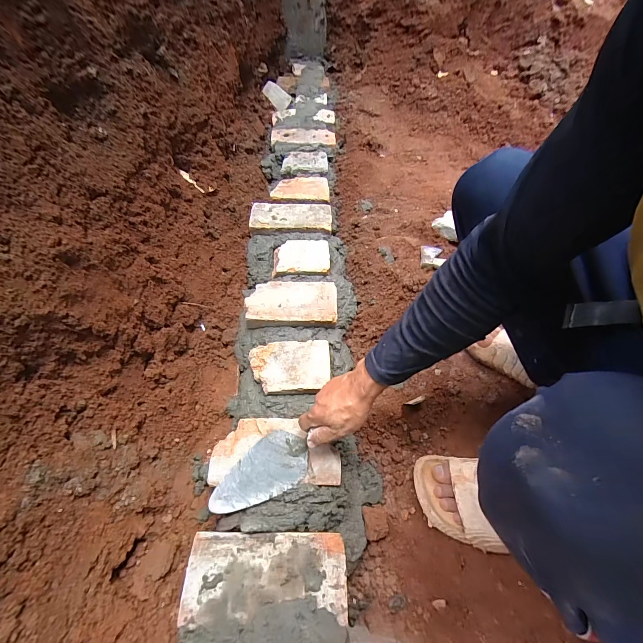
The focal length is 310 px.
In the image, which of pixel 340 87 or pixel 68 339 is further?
pixel 340 87

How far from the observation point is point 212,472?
515 mm

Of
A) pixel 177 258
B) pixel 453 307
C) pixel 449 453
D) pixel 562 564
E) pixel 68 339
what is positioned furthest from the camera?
pixel 177 258

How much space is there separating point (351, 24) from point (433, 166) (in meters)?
0.80

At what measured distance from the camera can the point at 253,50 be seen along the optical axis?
43.78 inches

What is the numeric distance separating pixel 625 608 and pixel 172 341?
623 mm

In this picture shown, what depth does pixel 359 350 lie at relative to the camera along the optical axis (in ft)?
2.27

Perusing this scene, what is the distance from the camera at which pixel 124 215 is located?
1.882 feet

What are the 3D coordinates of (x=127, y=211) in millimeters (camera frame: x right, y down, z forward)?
(-358, -203, 582)

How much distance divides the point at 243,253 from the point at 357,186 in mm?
458

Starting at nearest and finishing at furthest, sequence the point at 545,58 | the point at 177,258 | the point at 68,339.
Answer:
the point at 68,339 < the point at 177,258 < the point at 545,58

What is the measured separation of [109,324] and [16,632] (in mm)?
359

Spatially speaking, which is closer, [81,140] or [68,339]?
[68,339]

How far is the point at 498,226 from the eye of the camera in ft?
1.01

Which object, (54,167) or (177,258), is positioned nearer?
(54,167)

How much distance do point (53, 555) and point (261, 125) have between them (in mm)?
1276

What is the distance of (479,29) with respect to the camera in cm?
133.5

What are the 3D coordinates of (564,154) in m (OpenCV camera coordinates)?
(0.198, -0.136, 0.257)

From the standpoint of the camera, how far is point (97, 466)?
0.44 m

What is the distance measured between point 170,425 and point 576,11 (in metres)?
2.02

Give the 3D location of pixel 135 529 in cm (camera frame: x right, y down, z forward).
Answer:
(-27.2, 30.4, 46.0)

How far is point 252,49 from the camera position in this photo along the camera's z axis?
1099 mm

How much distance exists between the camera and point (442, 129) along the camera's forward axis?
1.22 metres
